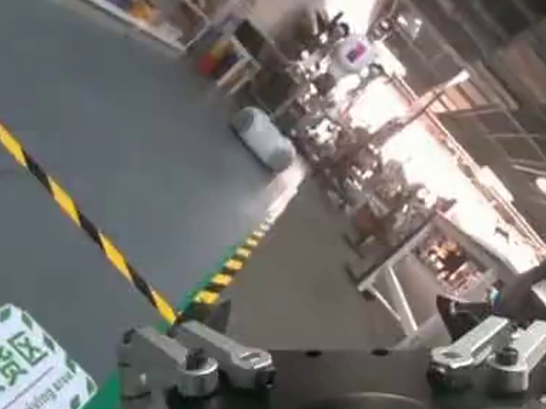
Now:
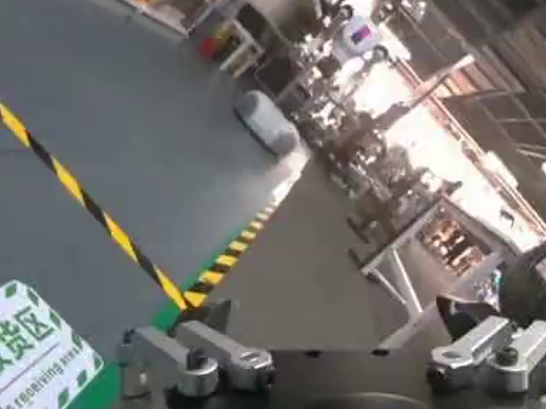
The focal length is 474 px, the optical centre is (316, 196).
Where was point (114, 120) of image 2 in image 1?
[111, 138]
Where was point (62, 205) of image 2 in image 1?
[56, 227]
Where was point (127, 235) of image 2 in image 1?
[122, 256]
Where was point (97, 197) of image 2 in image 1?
[92, 217]
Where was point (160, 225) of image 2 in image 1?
[155, 245]
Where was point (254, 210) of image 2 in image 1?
[250, 227]
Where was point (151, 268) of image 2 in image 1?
[147, 289]
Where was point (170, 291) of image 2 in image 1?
[165, 311]
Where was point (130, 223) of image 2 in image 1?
[125, 242]
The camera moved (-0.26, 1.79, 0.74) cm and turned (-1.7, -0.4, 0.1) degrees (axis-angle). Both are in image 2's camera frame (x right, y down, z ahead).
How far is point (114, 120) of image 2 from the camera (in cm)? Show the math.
Match in image 1: (111, 138)
Lens distortion: small
Without the rotation = (111, 138) rotated by (1.7, 0.4, -0.1) degrees = (114, 124)
Disparity in y = 124 - 120 = 4 px, too small to triangulate
Estimated depth ≈ 171.1 cm
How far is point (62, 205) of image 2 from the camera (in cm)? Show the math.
Match in image 1: (56, 227)
Lens distortion: small
Without the rotation = (56, 227) rotated by (1.7, 0.4, -0.1) degrees = (61, 213)
Disparity in y = 213 - 205 = 8 px, too small to triangulate
Estimated depth ≈ 107.0 cm
